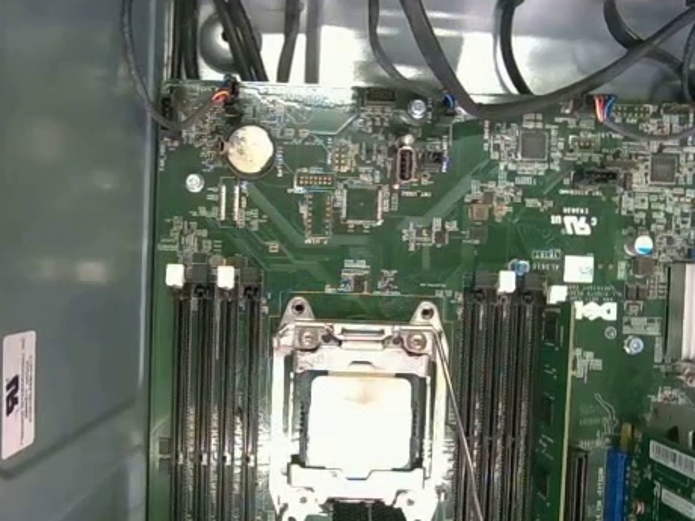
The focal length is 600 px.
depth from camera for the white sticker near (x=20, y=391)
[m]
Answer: Approximately 0.152m
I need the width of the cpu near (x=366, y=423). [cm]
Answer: Approximately 4.8cm
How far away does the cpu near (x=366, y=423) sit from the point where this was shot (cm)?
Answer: Approximately 25.8cm
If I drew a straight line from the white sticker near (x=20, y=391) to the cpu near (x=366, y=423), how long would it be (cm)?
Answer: Approximately 14.5cm
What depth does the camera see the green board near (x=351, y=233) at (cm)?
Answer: Approximately 26.4cm
